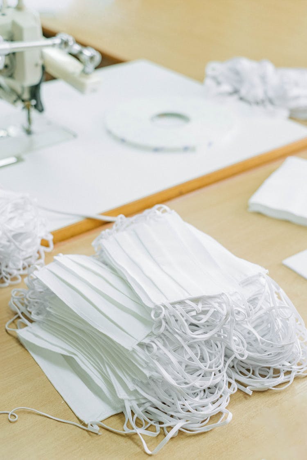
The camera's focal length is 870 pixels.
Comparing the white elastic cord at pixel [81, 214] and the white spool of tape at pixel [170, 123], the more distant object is the white spool of tape.
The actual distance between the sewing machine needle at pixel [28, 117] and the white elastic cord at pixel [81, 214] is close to 0.24 m.
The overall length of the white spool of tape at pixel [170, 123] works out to 0.20 m.
